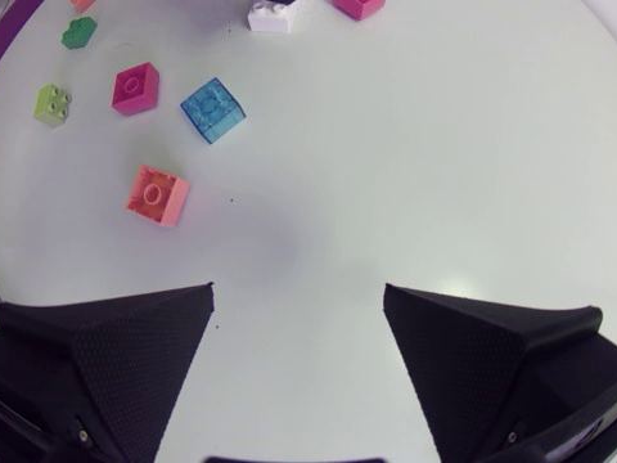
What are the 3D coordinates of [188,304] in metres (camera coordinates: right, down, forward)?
(-0.041, 0.025, 0.092)

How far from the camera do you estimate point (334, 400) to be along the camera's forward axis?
0.576ft

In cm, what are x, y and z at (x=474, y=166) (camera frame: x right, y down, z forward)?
(11.9, -4.5, 18.1)

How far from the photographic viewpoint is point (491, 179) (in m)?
0.180

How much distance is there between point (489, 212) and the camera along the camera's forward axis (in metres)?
0.179

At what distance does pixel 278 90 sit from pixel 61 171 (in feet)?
0.673

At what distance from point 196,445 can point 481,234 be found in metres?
0.268

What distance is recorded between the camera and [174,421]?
0.176 m

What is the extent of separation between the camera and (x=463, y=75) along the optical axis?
0.184 m

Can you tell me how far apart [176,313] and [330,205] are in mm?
120

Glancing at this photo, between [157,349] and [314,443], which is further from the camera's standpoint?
[314,443]

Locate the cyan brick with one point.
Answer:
(212, 108)

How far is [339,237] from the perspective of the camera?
181 mm

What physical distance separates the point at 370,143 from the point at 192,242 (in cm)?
13.4

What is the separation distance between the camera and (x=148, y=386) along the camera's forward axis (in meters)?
0.066

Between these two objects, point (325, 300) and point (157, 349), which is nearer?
point (157, 349)

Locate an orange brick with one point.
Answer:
(157, 193)

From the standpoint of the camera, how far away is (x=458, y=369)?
2.60 inches
